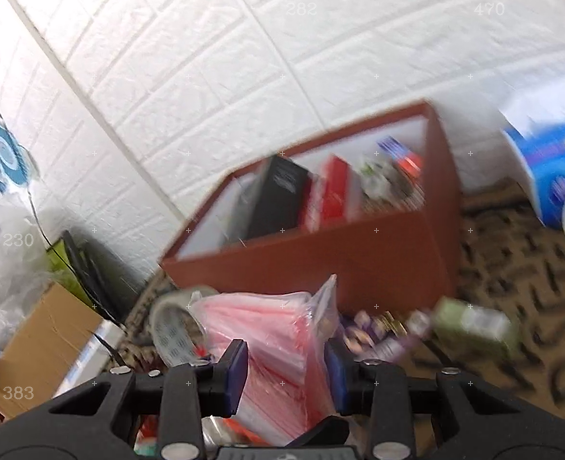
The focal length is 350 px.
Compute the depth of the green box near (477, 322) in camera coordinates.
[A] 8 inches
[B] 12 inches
[A] 8 inches
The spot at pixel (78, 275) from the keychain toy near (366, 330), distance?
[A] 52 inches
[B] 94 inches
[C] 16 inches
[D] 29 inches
[D] 29 inches
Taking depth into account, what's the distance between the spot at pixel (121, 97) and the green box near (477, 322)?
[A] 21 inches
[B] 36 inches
[A] 21 inches
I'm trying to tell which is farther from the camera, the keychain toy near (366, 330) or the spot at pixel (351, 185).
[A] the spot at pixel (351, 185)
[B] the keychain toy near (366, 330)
[A] the spot at pixel (351, 185)
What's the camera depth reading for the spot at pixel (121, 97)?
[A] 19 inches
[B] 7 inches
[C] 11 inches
[A] 19 inches
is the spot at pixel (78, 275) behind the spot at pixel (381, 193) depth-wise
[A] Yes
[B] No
[A] Yes
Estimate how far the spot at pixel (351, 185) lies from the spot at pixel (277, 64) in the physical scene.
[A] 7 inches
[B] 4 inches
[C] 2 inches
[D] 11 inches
[A] 7 inches
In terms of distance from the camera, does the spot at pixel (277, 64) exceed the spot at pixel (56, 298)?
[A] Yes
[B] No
[B] No
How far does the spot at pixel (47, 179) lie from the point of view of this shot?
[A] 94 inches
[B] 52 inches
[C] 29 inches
[C] 29 inches
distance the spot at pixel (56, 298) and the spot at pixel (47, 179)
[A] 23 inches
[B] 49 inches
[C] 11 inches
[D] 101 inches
[C] 11 inches
